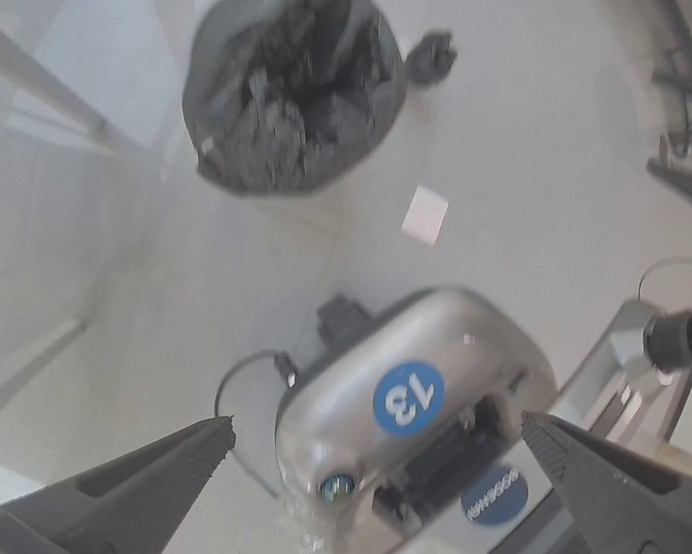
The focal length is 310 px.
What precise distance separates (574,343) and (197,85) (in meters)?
1.22

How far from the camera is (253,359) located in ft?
1.80

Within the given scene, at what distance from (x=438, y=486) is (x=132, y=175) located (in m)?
0.67

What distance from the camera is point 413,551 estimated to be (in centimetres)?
27.1

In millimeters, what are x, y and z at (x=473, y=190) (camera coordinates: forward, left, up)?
(649, -284, 194)

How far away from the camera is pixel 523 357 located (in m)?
0.45

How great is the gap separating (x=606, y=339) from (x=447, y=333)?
0.798 feet

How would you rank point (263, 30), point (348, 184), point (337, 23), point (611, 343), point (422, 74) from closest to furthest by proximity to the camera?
point (263, 30) < point (337, 23) < point (611, 343) < point (422, 74) < point (348, 184)

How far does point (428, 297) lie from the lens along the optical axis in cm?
39.5

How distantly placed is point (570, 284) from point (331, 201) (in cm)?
81.5

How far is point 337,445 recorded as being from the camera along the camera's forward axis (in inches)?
13.57

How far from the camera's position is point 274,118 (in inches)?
9.96

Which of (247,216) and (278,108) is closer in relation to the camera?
(278,108)

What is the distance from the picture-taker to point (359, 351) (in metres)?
0.37

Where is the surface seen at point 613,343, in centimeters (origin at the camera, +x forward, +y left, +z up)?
(34.7, -38.1, -9.9)

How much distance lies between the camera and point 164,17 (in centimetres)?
37.8

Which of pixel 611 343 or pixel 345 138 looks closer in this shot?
pixel 345 138

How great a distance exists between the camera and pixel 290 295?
55.3 centimetres

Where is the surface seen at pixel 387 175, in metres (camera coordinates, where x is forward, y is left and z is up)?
(0.574, -0.079, 0.194)

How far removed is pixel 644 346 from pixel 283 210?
0.61 m

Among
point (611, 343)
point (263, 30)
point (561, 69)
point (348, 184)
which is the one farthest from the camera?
point (561, 69)

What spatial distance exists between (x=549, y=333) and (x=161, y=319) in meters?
1.01
